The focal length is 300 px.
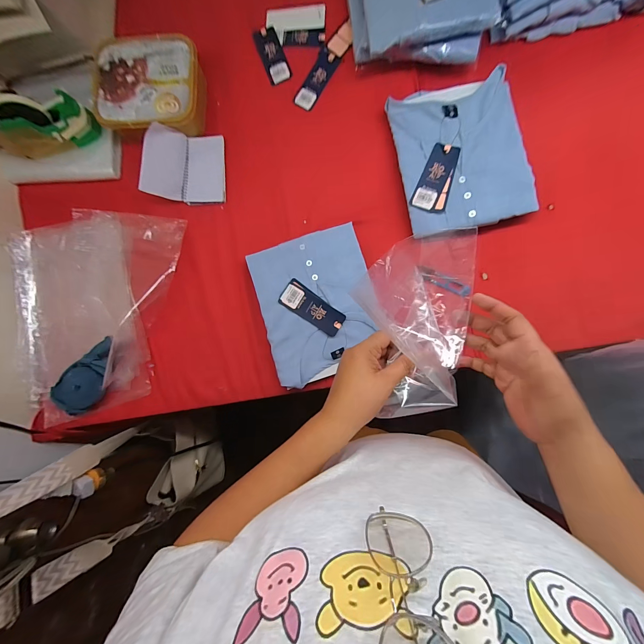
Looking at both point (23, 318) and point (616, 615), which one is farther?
point (23, 318)

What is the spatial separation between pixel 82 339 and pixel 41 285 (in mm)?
158

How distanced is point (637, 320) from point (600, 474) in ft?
2.266

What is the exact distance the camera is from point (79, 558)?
1.619 ft

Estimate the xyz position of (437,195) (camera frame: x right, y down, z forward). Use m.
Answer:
(0.203, -0.222, 0.527)

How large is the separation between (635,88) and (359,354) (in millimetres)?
1002

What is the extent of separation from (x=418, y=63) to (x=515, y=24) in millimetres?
166

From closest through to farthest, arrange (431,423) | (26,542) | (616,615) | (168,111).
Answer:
(616,615), (26,542), (168,111), (431,423)

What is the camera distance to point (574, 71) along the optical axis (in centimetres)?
79.2

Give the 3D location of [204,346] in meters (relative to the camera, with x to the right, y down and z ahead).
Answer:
(-0.228, 0.048, 0.582)

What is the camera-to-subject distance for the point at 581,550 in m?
0.213

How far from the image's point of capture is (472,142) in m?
0.526

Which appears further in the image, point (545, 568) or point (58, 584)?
point (58, 584)

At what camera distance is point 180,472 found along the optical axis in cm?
72.6

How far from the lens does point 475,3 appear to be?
0.486 meters

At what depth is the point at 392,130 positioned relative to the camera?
556 mm

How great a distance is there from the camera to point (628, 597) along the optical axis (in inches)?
7.42

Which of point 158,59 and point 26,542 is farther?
point 158,59

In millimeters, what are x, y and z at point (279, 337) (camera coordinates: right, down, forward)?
(-77, 28, 545)

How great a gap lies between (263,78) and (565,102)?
0.824 m

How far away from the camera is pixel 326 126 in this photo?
609 mm

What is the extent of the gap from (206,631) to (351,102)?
2.505 feet

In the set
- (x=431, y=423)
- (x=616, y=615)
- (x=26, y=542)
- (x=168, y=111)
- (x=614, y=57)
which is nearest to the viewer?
(x=616, y=615)
